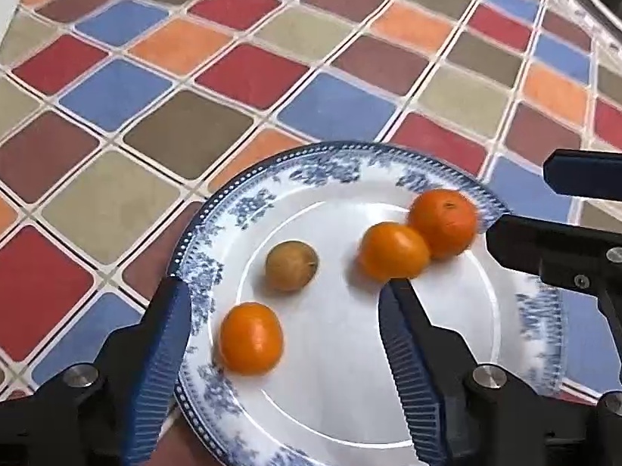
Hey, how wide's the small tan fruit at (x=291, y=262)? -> 2.7 cm.
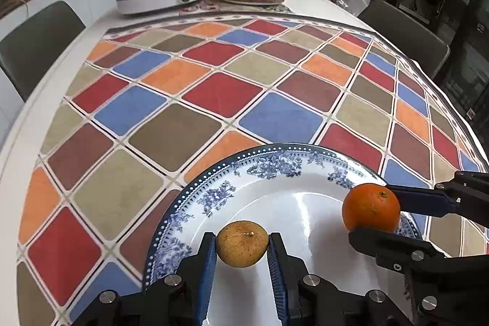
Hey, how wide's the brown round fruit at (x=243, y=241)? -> 2.5 cm.
